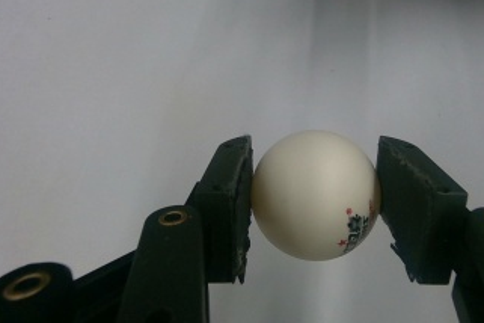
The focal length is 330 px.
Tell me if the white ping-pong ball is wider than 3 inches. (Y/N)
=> N
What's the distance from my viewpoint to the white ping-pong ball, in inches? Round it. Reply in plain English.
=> The white ping-pong ball has a depth from the camera of 3 inches.
